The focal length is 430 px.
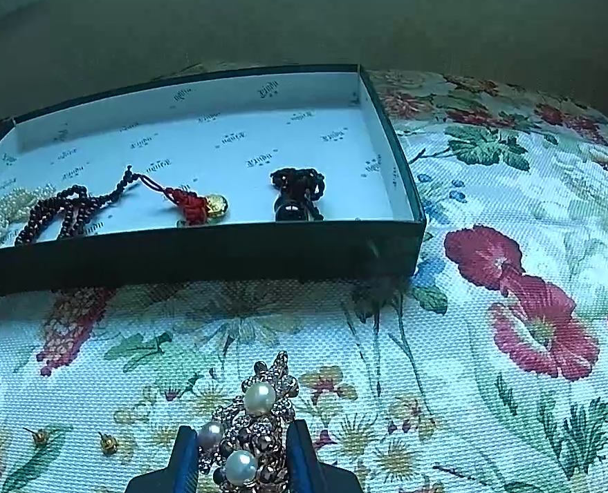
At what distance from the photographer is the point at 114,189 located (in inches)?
10.66

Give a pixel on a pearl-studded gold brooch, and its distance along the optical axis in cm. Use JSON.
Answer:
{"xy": [247, 444], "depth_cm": 10.2}

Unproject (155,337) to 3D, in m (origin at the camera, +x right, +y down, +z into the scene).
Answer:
(-0.067, 0.040, 0.180)

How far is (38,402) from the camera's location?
15.4cm

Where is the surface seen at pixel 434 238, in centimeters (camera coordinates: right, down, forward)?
(7.0, -0.6, 22.3)

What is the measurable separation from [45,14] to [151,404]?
0.58 metres

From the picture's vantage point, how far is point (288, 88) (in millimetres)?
342

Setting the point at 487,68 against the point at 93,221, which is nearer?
the point at 93,221

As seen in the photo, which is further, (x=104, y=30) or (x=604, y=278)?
(x=104, y=30)

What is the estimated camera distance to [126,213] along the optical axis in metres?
0.25

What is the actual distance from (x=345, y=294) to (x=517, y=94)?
1.343 ft

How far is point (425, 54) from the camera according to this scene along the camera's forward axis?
1.739 ft

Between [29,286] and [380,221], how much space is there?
18.9 cm

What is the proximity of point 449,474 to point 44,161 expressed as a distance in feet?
1.23

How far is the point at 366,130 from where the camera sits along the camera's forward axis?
0.31 meters

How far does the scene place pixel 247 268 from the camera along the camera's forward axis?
197 millimetres

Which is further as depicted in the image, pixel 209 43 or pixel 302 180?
pixel 209 43

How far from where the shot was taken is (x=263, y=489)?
94mm
